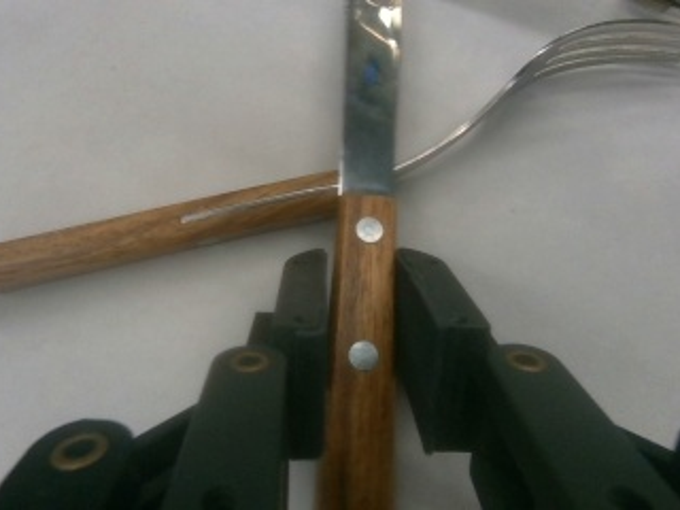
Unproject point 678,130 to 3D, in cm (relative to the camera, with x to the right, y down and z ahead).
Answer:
(9.4, -3.5, 13.2)

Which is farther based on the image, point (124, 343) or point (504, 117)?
point (504, 117)

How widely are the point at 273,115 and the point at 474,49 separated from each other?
6.6 cm

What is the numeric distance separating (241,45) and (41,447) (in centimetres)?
13.2

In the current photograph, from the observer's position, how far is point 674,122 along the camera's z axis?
0.133 m

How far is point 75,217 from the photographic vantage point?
0.126 meters

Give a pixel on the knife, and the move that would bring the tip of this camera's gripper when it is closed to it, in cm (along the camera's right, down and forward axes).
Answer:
[368, 202], offset (0.2, -1.7, -2.1)

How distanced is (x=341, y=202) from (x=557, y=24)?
0.355 feet

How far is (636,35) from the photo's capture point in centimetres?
14.5

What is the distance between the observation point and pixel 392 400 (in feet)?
0.264

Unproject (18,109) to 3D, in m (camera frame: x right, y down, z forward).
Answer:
(-0.103, -0.046, 0.141)

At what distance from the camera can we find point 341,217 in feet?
0.300

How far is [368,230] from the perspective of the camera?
0.294 feet

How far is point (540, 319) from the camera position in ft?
0.368

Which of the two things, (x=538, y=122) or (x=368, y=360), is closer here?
(x=368, y=360)

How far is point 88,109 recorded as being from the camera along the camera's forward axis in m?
0.141

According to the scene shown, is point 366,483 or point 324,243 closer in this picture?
point 366,483

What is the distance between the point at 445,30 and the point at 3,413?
16.4cm

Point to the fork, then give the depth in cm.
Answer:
(530, 79), 13.7 cm
